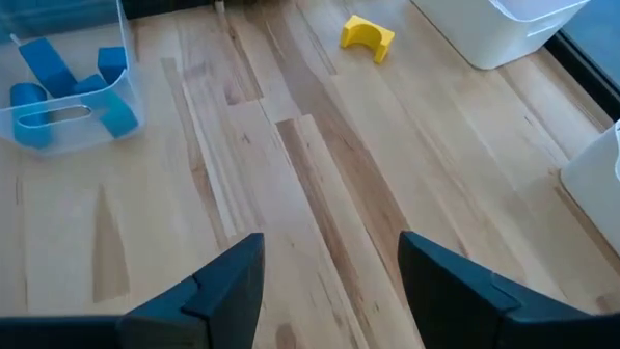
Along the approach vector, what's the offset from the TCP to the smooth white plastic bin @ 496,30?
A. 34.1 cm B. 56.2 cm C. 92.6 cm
A
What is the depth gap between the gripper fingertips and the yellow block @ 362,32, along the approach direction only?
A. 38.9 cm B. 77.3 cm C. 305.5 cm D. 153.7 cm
A
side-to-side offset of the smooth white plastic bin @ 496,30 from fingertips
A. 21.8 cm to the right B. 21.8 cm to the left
A
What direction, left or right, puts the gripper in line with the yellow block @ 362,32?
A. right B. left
A
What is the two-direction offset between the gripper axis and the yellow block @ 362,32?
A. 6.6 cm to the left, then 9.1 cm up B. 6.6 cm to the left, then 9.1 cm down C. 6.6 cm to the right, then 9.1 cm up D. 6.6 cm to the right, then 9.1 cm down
C
